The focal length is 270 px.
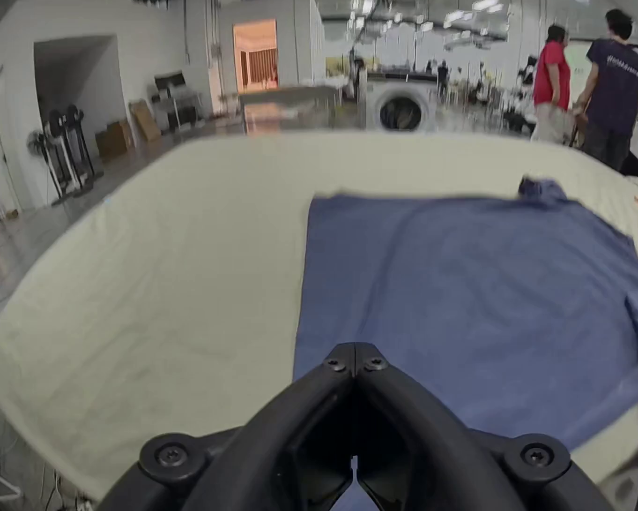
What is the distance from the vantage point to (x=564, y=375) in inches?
7.19

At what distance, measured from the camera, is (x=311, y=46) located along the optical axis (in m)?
5.20

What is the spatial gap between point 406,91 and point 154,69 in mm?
5549

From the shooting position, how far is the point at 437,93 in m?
1.71

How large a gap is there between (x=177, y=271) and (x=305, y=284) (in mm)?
195

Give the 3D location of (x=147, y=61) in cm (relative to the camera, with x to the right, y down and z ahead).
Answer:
(-375.2, -381.3, 377.9)

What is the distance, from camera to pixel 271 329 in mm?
281

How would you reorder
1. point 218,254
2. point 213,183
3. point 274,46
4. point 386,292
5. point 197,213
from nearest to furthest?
point 386,292 → point 218,254 → point 197,213 → point 213,183 → point 274,46

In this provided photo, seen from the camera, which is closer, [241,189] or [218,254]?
[218,254]

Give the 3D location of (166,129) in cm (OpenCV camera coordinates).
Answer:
(-344.4, -263.9, 482.0)

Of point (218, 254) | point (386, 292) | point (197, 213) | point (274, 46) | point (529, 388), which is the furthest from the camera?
point (274, 46)

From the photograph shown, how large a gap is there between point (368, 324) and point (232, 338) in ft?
0.48

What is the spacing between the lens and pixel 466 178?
1.827ft

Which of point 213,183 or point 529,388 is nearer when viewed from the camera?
point 529,388

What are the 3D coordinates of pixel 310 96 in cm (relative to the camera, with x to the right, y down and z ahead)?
(-8.9, -117.4, 174.5)

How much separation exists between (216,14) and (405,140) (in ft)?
23.34

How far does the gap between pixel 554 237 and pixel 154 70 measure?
263.54 inches

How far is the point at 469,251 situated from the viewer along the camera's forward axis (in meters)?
0.35

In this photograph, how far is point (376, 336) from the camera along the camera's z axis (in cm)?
26.3

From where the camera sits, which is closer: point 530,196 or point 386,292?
point 386,292

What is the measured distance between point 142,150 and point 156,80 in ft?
5.49

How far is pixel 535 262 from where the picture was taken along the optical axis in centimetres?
31.5

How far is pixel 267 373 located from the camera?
0.789 ft
